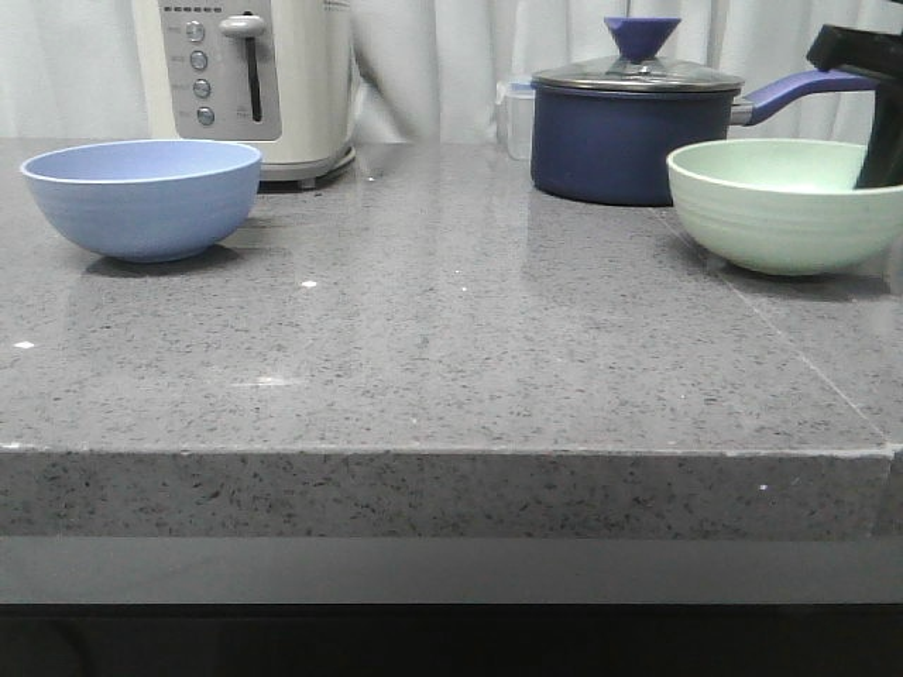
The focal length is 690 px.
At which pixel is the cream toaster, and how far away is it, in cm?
(270, 79), 54.3 cm
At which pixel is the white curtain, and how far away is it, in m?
(423, 71), 0.837 m
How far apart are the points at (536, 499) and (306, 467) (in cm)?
8.3
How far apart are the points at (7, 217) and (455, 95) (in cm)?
58.4
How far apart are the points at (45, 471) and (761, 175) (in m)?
0.441
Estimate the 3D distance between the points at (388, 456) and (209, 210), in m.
0.220
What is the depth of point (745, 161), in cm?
45.7
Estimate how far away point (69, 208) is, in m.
0.372
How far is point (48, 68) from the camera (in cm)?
79.8
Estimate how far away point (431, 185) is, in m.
0.892
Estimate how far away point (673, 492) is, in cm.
25.0
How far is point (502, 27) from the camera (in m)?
0.831
